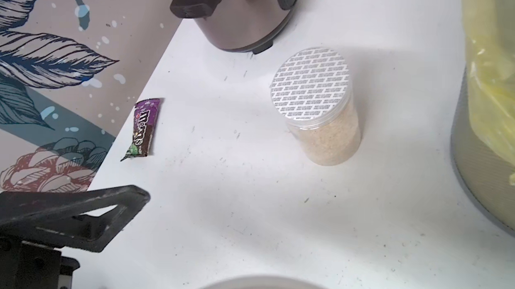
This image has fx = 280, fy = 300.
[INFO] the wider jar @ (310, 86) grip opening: 72 mm
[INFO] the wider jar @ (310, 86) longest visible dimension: 137 mm
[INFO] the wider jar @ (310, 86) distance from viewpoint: 285 mm
